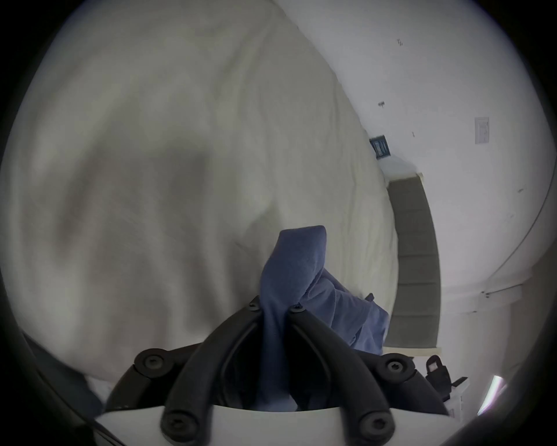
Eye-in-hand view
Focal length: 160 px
- Based on this photo, what's the distance between point x=151, y=202 and point x=282, y=158 in inches? Use a full sentence.
- Point x=282, y=158 lies at a distance from point x=151, y=202 of about 4.6 in.
- How much distance lies between point x=330, y=139 and point x=375, y=102, point to point in inches? Use a full sentence.
- Measured in 3D, the distance from point x=330, y=139 to point x=375, y=102 is 34.8 in.
- Need depth of point x=333, y=209 from the camera. Give it in inches. Use a full sentence.
- Point x=333, y=209 appears at a camera distance of 9.1 in.
- I wonder if point x=282, y=158 is further away from the camera than point x=330, y=139. (Y/N)
- N
